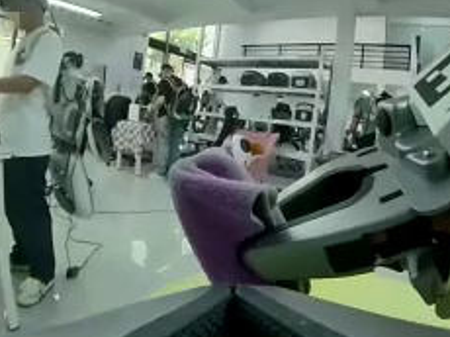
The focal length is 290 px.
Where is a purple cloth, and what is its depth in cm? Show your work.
Position in the image: (222, 208)
Endpoints: (181, 220), (273, 213)
Size in the image = √((273 - 181)² + (220 - 213)²) = 92 px
Physical size ≈ 5.6 cm
Depth = focal length · physical size / size in the image = 290 · 5.6 / 92 = 17.7 cm
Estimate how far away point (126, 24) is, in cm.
514.5
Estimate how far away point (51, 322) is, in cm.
114.4
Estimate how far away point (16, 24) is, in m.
1.26
